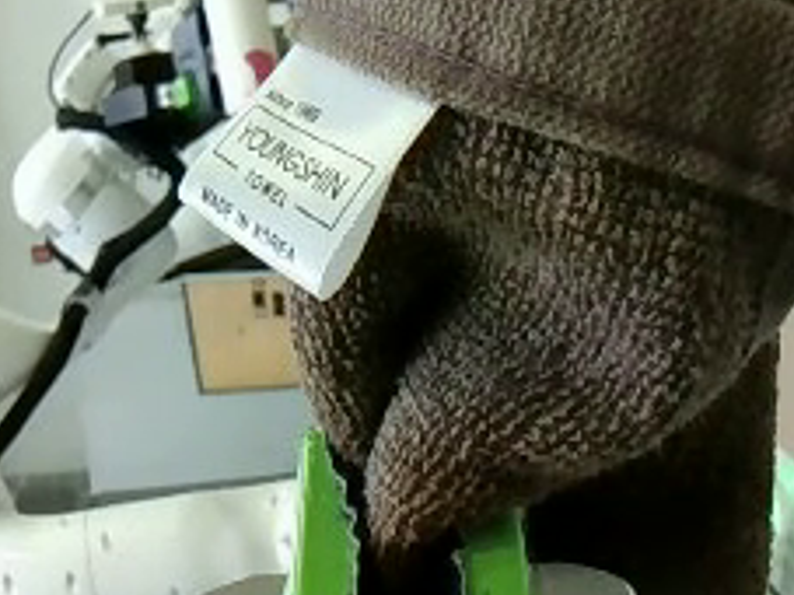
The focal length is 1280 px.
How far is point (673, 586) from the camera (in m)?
0.132
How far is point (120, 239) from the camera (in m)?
1.157
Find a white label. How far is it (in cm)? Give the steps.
Pixel: (309, 173)
Edges: (250, 250), (349, 65)
Span in the image = √((349 - 250)² + (250 - 65)²) = 210 px
Physical span ≈ 2.1 cm
Distance = focal length · physical span / span in the image = 1280 · 2.1 / 210 = 12.8 cm
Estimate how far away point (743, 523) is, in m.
0.134
